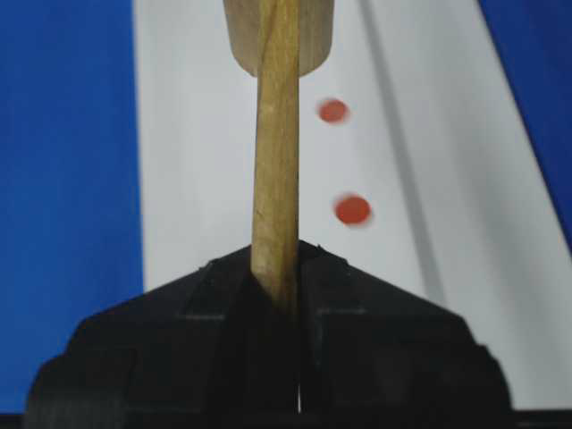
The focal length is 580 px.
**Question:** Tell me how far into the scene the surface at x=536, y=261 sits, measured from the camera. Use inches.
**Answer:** 11.8

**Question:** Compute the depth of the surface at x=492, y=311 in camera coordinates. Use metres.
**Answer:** 0.288

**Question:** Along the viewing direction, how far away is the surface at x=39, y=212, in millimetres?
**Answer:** 322

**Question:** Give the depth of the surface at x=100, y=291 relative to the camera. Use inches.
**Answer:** 11.8

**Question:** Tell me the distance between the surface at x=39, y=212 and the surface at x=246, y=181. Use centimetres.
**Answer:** 11.6

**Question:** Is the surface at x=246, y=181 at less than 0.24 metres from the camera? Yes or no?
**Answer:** No.

